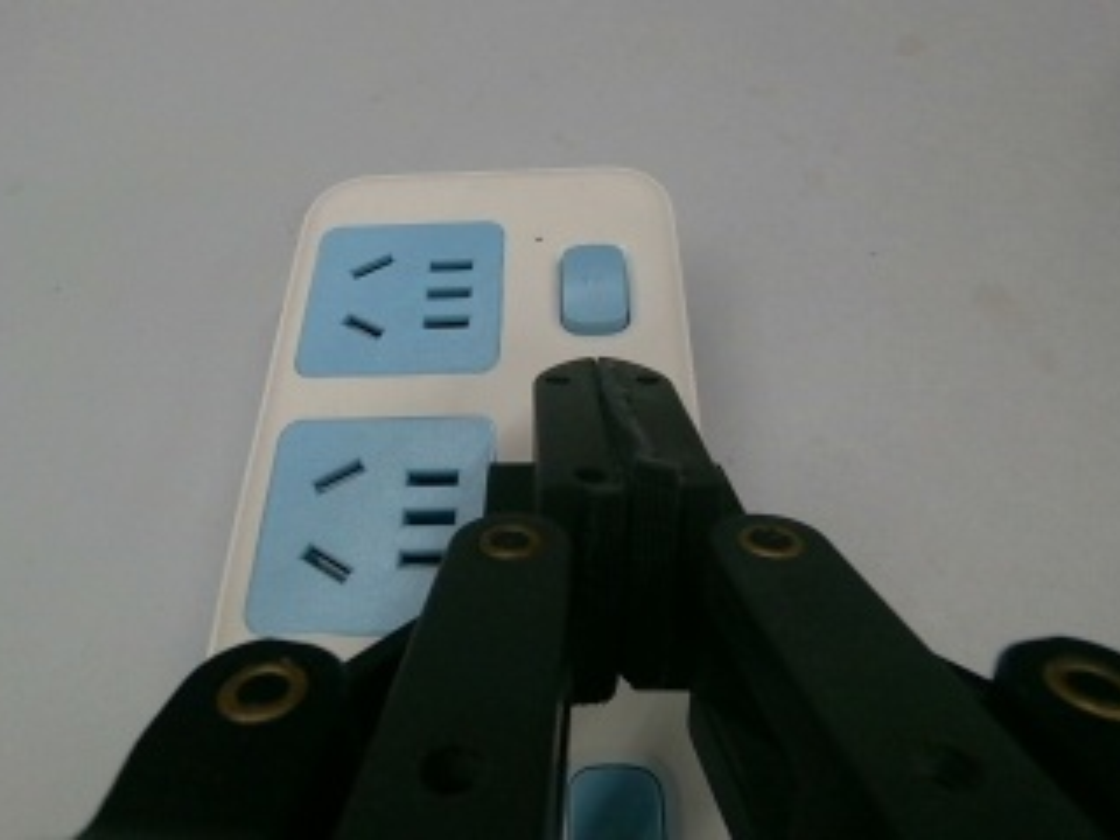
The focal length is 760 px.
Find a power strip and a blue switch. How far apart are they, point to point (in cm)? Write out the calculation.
Power strip: pixel (484, 274), depth ≈ 13.2 cm
Blue switch: pixel (596, 278), depth ≈ 12.8 cm
Difference in the image plane ≈ 1.9 cm
Depth difference = 13.2 - 12.8 = 0.4 cm
Distance = √(difference in the image plane² + depth difference²) = √(1.9² + 0.4²) = 1.9 cm
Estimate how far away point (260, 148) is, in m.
0.195
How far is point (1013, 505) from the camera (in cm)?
13.4
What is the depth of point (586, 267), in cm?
12.9
